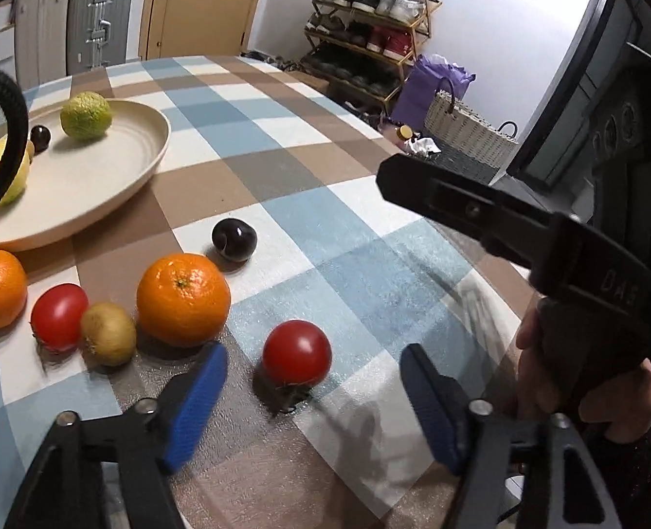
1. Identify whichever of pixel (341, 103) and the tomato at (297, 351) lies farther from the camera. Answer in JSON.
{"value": "pixel (341, 103)"}
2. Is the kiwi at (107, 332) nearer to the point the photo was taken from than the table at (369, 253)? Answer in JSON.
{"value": true}
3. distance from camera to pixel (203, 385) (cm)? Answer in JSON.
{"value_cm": 8.5}
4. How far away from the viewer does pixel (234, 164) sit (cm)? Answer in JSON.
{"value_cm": 22.9}
